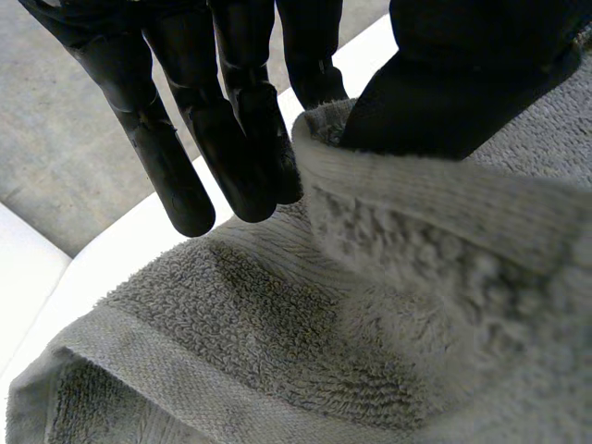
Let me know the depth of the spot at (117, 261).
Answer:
It's 473 millimeters away.
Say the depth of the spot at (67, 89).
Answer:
Around 556 millimeters.
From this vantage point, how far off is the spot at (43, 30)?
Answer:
Approximately 522 millimeters.
